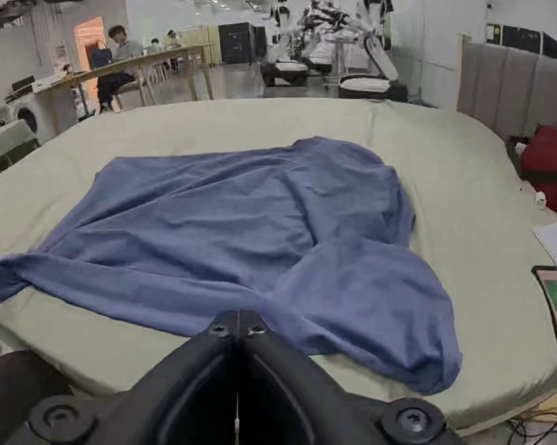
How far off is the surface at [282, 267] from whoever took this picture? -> 0.314 m
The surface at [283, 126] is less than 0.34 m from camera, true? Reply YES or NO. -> NO
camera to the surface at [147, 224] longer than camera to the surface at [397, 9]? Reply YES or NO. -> NO
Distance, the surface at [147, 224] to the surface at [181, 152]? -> 0.299 m
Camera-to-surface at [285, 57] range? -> 3.498 m
